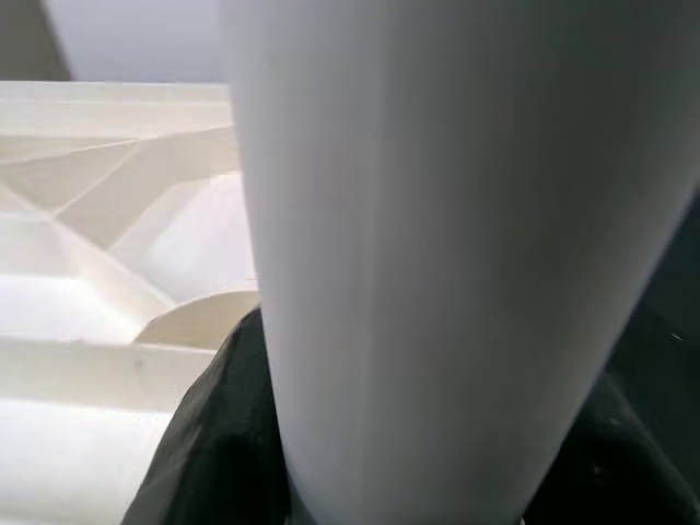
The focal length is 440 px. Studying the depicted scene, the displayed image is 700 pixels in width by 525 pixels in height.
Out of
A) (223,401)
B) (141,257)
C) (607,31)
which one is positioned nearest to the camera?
(607,31)

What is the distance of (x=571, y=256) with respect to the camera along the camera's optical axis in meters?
0.048

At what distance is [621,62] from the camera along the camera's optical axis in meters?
0.040

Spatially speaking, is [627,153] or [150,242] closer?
[627,153]

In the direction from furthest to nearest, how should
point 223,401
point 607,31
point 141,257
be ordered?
1. point 141,257
2. point 223,401
3. point 607,31

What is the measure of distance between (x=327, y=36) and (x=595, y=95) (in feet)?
0.085

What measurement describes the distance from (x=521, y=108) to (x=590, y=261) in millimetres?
19

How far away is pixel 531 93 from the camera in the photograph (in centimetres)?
4.1

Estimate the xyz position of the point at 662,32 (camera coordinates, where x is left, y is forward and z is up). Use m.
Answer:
(-0.027, 0.039, 0.019)

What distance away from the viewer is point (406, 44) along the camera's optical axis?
0.042 metres

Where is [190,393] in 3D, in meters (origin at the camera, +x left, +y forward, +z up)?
(0.023, 0.064, -0.020)

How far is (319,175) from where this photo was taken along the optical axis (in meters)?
0.049

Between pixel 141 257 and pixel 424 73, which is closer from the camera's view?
pixel 424 73

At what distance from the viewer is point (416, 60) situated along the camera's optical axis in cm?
4.2

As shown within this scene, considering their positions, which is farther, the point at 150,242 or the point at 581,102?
the point at 150,242

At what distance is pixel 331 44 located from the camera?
4.4cm

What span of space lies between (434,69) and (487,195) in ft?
0.043

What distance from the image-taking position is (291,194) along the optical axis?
52 millimetres

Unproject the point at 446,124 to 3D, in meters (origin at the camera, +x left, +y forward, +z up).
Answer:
(-0.009, 0.043, 0.013)

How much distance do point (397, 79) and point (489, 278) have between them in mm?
23

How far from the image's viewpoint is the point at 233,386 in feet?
0.206

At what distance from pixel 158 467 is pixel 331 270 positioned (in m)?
0.034
